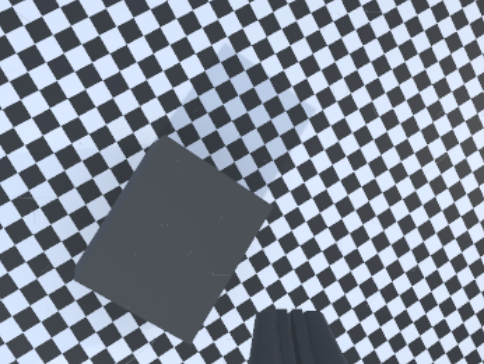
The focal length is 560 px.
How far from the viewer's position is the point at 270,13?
0.942 feet

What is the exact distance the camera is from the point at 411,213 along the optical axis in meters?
0.31

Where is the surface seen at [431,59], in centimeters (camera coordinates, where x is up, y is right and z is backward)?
(6.5, 10.2, -31.2)

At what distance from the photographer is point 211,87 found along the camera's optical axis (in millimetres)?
279

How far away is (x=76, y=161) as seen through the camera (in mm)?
261

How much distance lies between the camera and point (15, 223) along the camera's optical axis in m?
0.25

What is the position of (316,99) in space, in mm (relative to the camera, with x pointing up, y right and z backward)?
(41, 38, -293)

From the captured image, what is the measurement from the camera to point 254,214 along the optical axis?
0.24 m

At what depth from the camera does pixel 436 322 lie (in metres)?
0.31

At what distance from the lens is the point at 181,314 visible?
8.96 inches
